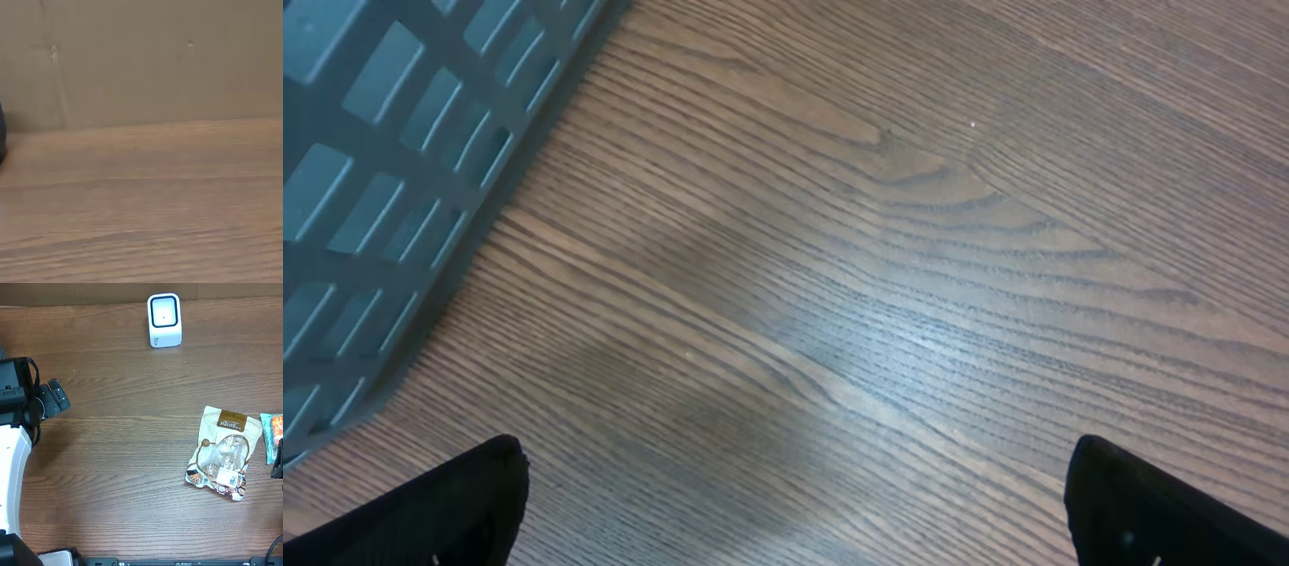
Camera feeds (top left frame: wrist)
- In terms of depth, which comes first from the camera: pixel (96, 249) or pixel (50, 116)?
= pixel (96, 249)
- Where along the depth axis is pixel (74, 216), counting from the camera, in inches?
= 17.4
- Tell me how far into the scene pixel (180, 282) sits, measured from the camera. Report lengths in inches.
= 13.5
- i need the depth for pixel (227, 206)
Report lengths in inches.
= 16.8
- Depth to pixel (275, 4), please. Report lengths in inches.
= 21.8
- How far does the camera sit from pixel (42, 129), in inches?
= 26.0
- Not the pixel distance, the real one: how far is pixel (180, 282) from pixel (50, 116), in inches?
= 15.1
